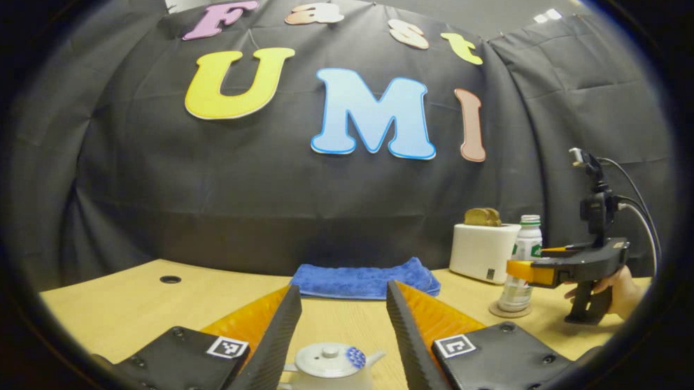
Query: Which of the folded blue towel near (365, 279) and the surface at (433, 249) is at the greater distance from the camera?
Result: The surface at (433, 249).
